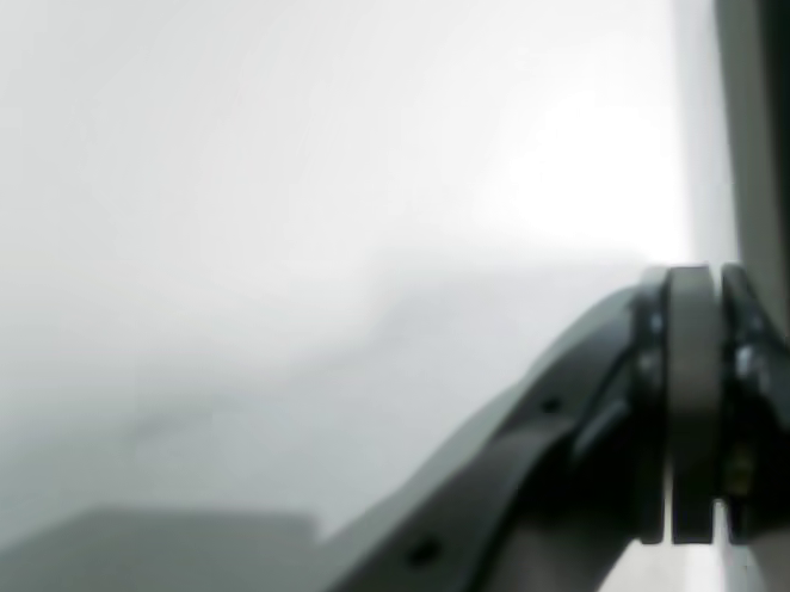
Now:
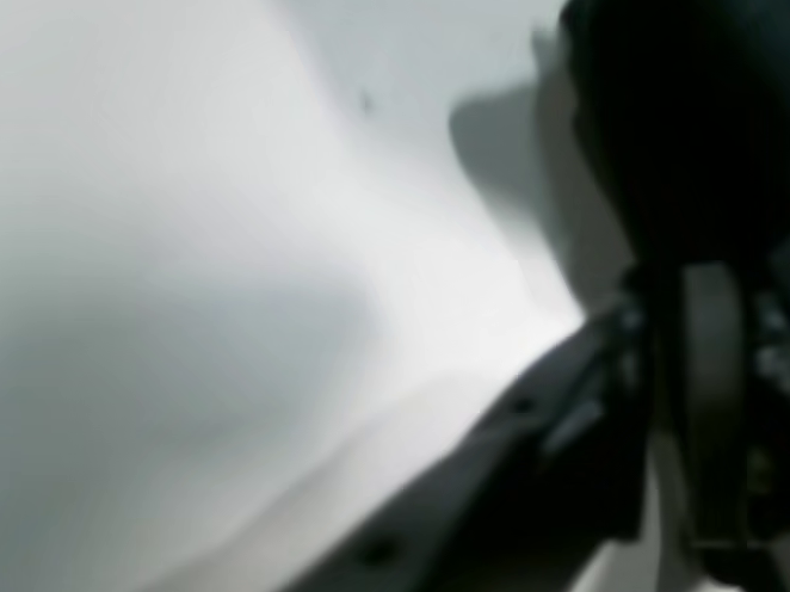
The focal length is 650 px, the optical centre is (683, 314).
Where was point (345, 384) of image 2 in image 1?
out of view
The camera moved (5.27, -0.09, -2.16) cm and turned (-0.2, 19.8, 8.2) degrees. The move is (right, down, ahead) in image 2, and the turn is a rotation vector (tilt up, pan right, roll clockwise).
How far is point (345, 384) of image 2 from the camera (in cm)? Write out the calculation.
Match in image 1: out of view, so can't triangulate
Depth: about 13.2 cm
